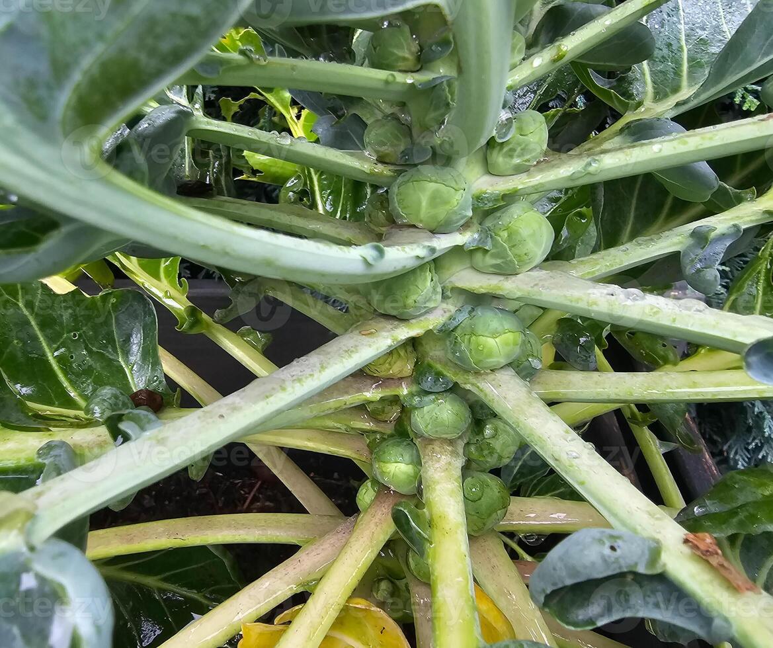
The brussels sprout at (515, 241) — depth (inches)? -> About 12.0 inches.
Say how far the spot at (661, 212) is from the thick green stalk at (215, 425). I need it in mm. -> Estimated: 269 millimeters.
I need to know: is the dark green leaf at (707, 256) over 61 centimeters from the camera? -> no
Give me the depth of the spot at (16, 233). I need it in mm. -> Roughly 243 millimeters.
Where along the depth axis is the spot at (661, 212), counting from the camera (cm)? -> Roughly 42.1 centimeters.
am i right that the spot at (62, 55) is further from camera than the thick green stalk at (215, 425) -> no
